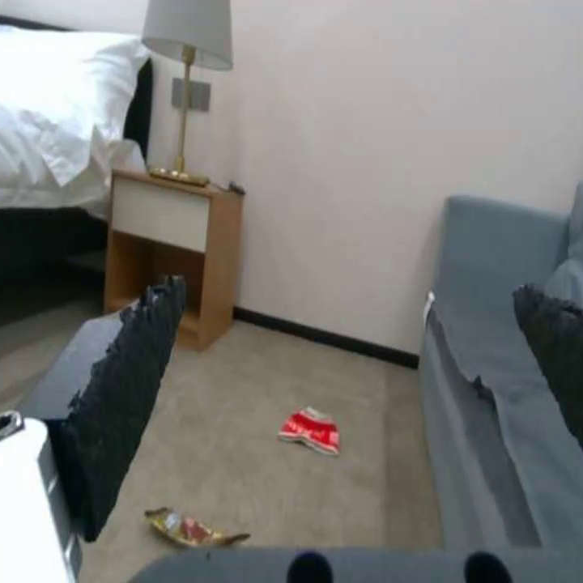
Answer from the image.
Give me a length estimate for the red-and-white packet near [311, 430]. A rough figure will do. -> Roughly 16 centimeters.
I'd like to know which is nearer the camera: the red-and-white packet near [311, 430] or the dark snack wrapper near [193, 529]. -> Pretty sure it's the dark snack wrapper.
What distance is there between the dark snack wrapper near [193, 529] and the red-and-white packet near [311, 430]? A rough figure will do. -> Best guess: 44 centimeters.
